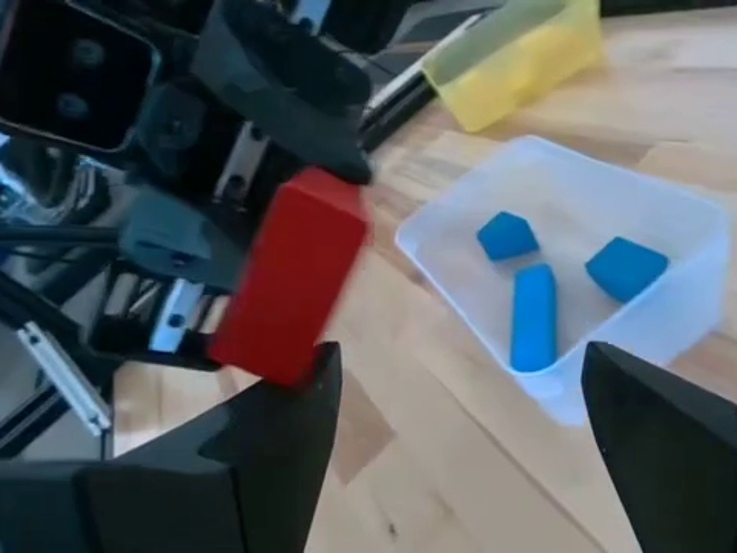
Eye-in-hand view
- Tell me the distance from the viewpoint to pixel (183, 526).
- Approx. 0.051 m.
- Is pixel (267, 415) out past 0.058 m from the camera? (Y/N)
- Y.
- Okay, how far behind pixel (306, 415) does pixel (198, 272) sit?
- Approx. 0.096 m.
